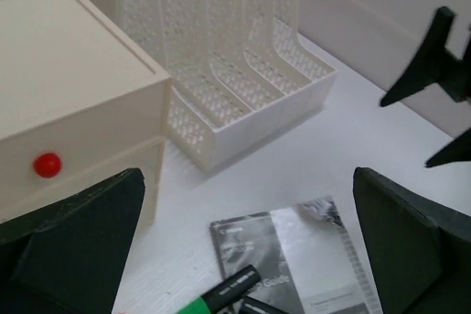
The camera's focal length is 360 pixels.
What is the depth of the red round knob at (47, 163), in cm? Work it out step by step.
Physical size ≈ 1.9 cm
Edges: (47, 153), (47, 178)
Size in pixels = 178 - 153 = 25 px
Depth = focal length * physical size / size in pixels = 360 * 1.9 / 25 = 27.4 cm
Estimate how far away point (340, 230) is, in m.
0.543
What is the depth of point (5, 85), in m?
0.258
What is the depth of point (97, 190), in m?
0.115
